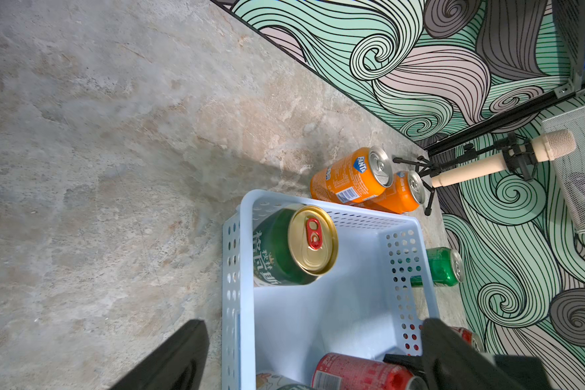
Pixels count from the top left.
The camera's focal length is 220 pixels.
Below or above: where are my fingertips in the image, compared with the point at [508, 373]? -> above
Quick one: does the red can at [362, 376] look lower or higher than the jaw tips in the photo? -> lower
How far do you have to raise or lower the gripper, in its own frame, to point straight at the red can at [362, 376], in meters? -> down by 0.156
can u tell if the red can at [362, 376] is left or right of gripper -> right
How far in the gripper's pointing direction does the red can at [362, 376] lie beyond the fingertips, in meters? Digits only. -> 0.063
